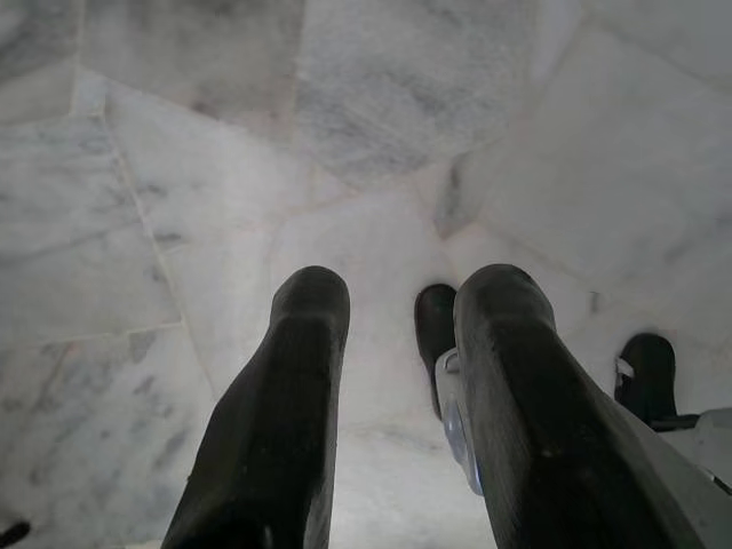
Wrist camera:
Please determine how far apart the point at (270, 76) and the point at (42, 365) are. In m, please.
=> 0.510 metres.
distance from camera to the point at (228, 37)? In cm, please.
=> 60.7 centimetres.
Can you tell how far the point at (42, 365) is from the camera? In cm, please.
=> 64.7 centimetres.
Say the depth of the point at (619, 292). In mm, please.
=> 611 millimetres.
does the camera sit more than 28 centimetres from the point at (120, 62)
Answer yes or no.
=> Yes.
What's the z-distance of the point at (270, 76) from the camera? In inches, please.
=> 24.0 inches.
